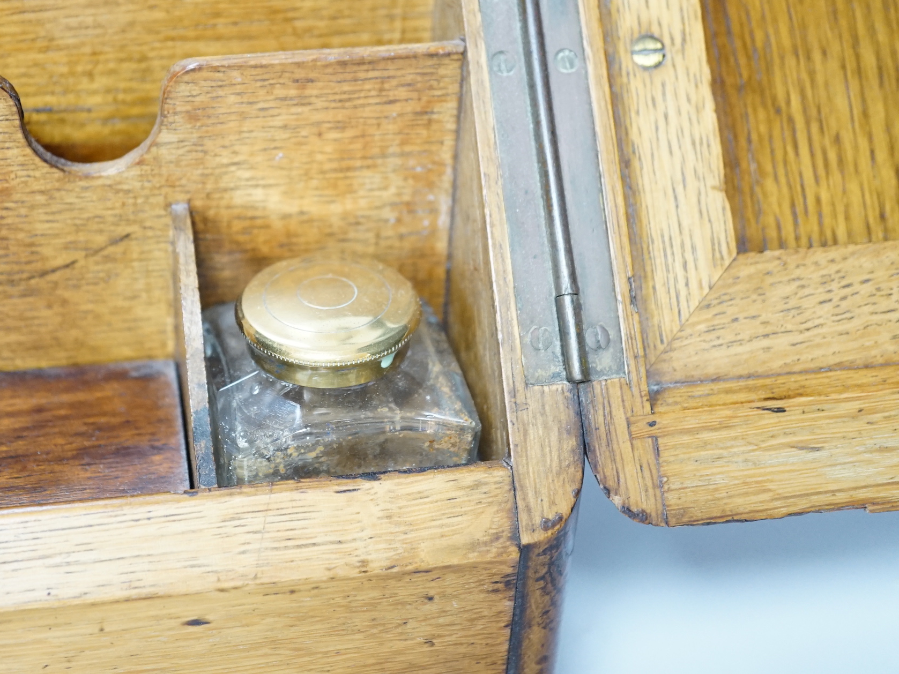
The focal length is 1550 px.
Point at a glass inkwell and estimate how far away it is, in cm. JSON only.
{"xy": [334, 377], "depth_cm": 28.3}
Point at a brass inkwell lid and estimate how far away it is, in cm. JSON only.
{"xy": [329, 320], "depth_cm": 28.6}
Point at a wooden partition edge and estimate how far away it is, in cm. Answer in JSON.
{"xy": [190, 350], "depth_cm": 28.6}
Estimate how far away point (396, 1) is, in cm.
33.5
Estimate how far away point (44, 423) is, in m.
0.32
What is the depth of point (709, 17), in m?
0.29
